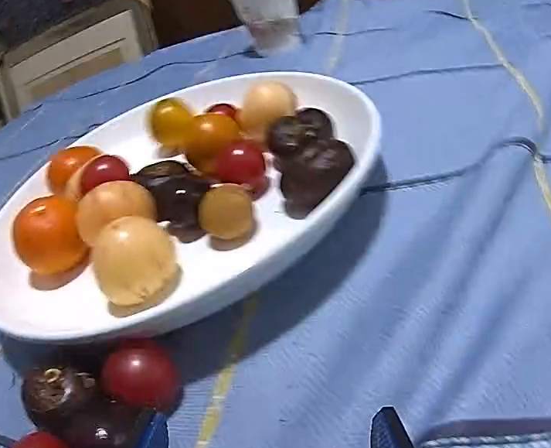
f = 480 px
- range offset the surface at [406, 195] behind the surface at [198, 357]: 4.8 cm.
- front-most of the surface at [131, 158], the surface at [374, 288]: The surface at [374, 288].
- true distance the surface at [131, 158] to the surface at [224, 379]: 22.1 cm.
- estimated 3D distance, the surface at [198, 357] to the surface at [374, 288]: 8.0 cm.
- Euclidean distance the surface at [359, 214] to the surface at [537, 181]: 9.5 cm.
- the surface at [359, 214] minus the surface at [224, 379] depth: 5.9 cm.
